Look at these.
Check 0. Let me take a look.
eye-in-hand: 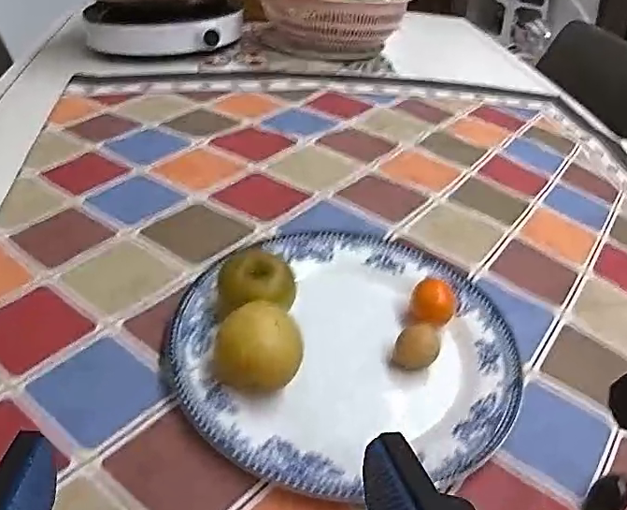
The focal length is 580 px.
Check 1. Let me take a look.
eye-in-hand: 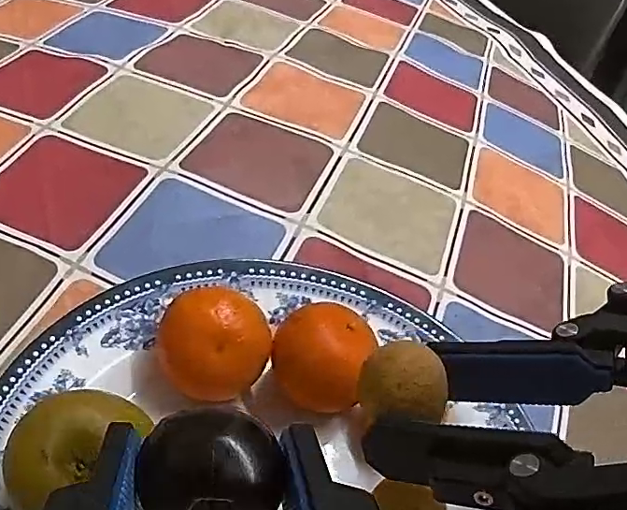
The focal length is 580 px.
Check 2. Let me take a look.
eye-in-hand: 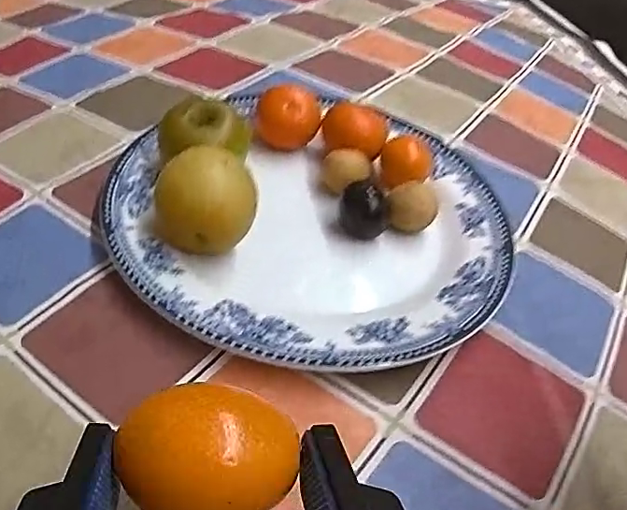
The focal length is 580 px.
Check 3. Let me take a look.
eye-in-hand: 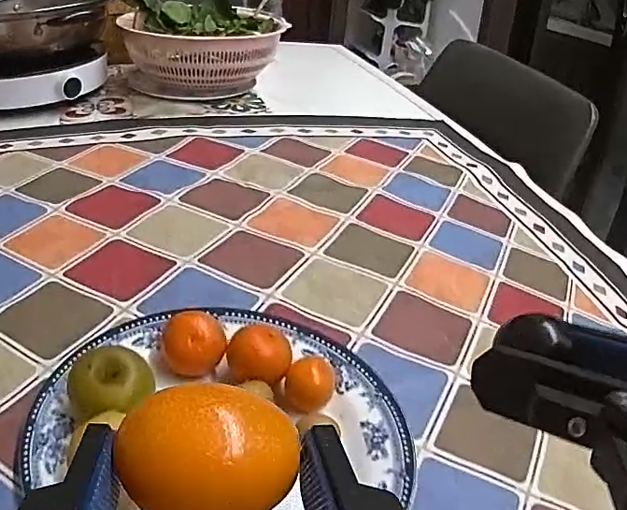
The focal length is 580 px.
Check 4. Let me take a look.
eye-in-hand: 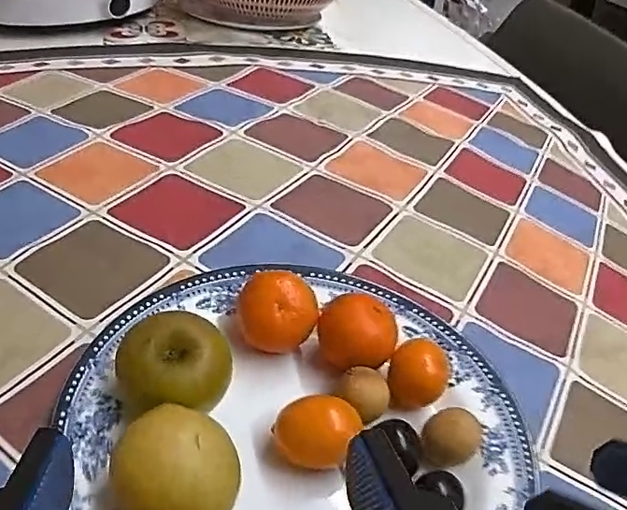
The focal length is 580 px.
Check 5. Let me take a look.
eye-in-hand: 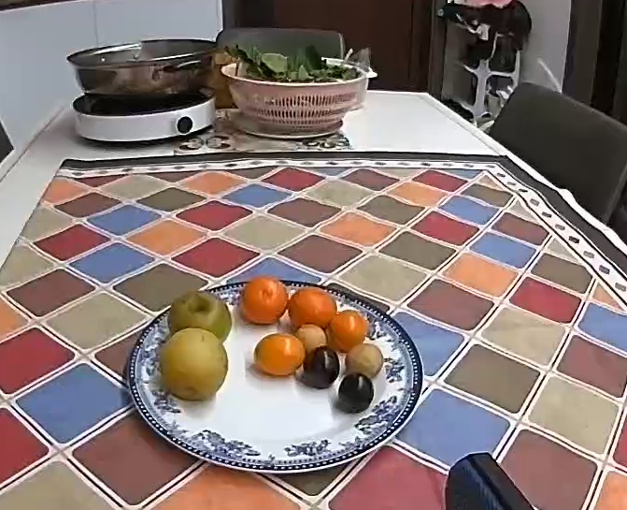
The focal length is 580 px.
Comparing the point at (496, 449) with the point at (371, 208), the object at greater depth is the point at (371, 208).
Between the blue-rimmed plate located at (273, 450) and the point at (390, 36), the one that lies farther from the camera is the point at (390, 36).
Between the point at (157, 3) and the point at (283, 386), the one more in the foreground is the point at (283, 386).
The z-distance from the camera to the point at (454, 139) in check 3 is 81.2 cm.
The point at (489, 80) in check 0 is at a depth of 85.0 cm.
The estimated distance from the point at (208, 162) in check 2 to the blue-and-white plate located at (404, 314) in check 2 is 11.1 cm.
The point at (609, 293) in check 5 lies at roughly 57.4 cm from the camera.
